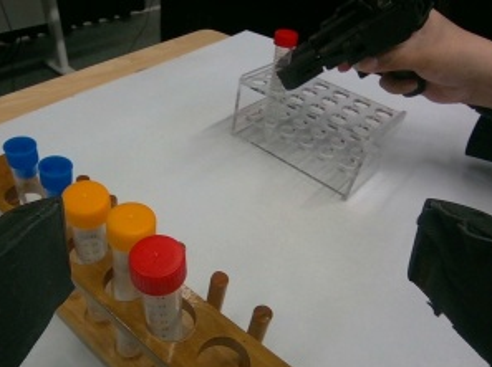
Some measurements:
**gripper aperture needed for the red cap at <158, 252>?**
about 2.0cm

